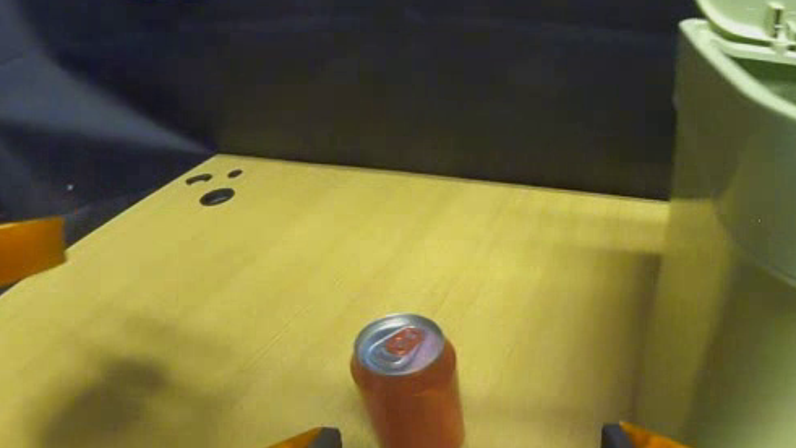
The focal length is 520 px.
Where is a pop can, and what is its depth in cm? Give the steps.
Location: (402, 366)
Endpoints: (361, 395), (458, 384)
Apparent size = √((458 − 361)² + (395 − 384)²) = 98 px
True size ≈ 5.4 cm
Distance = focal length × true size / apparent size = 520 × 5.4 / 98 = 28.7 cm
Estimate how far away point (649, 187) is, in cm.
60.2
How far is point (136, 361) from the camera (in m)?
0.402
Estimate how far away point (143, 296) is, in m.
0.491
